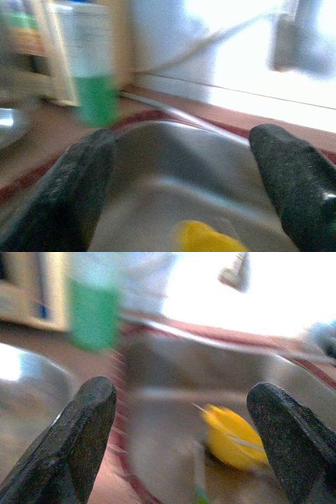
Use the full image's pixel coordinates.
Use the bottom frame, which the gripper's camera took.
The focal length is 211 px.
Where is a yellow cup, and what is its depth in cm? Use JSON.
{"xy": [230, 436], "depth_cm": 35.0}
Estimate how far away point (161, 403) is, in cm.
43.6
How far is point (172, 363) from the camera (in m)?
0.425
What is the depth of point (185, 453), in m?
0.357
